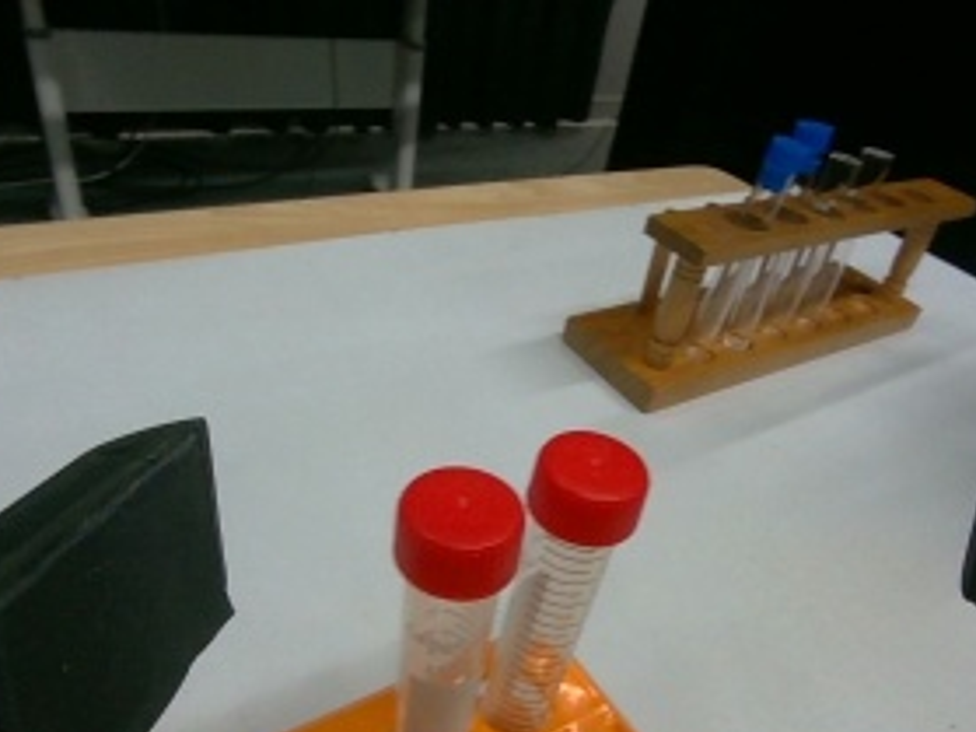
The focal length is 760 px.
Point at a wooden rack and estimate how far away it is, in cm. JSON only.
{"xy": [631, 341], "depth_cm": 37.8}
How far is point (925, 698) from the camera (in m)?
0.257
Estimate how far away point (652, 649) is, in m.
0.253
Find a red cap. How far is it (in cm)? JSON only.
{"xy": [463, 516], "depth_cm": 11.8}
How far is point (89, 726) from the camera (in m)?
0.065
